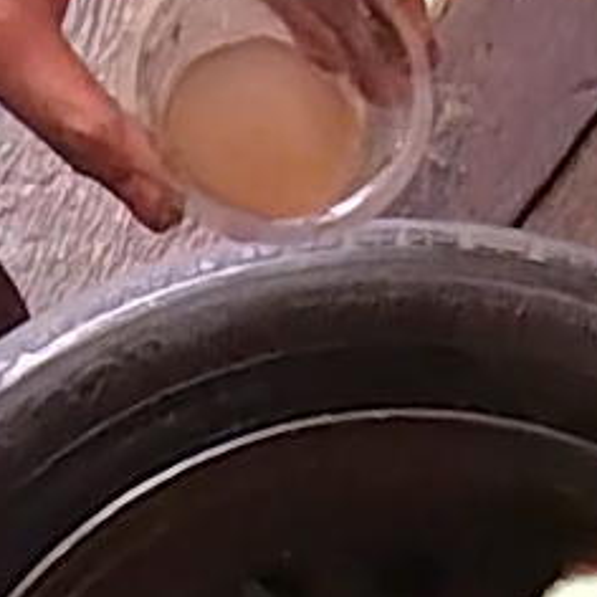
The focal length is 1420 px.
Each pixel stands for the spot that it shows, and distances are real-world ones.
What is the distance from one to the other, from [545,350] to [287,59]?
22.9 cm

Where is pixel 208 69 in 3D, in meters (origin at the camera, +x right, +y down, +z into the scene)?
(-0.024, -0.061, 0.375)

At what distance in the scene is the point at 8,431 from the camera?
0.538 m

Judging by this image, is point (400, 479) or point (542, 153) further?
point (542, 153)

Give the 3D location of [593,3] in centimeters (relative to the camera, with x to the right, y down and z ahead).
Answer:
(15.9, -16.0, 77.6)

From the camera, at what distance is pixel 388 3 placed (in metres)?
0.334

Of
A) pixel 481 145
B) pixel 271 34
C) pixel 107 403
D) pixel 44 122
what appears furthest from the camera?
pixel 481 145

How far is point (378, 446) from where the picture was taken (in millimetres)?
547

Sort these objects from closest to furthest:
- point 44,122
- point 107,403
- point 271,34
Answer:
1. point 44,122
2. point 271,34
3. point 107,403

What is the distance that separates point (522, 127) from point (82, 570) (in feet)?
1.185

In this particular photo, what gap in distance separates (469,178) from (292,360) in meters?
0.232

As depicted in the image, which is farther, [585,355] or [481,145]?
[481,145]

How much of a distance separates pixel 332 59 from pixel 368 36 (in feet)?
0.099

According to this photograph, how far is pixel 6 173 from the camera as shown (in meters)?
1.380

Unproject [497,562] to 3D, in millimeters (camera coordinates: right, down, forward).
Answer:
(79, 106, 586)

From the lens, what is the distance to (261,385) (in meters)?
0.560

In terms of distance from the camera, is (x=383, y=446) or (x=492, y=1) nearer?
(x=383, y=446)

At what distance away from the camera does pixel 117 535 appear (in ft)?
1.743

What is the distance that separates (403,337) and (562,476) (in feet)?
0.259

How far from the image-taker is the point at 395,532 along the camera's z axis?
58.3 centimetres

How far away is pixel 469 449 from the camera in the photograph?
0.544 metres

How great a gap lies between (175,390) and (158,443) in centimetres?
2.3

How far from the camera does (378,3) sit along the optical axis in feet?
1.095
